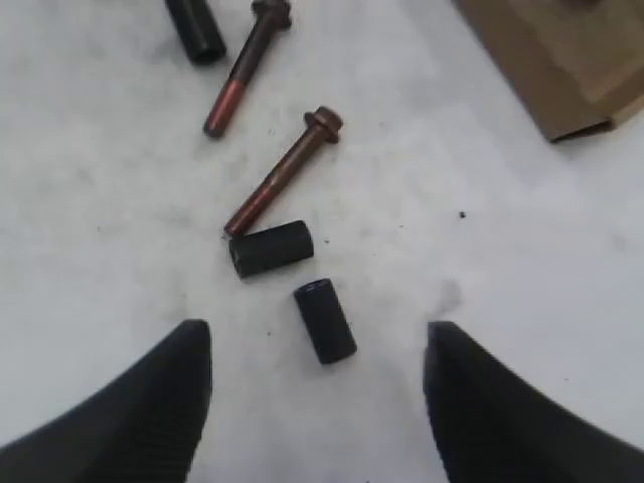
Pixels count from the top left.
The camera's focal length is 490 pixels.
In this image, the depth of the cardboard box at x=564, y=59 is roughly 11.2 in.
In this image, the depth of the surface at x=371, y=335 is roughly 9.4 in.
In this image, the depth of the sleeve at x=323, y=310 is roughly 8.7 in.
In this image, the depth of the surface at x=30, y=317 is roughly 8.0 in.
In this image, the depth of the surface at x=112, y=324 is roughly 8.3 in.
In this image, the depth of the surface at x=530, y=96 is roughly 10.4 in.
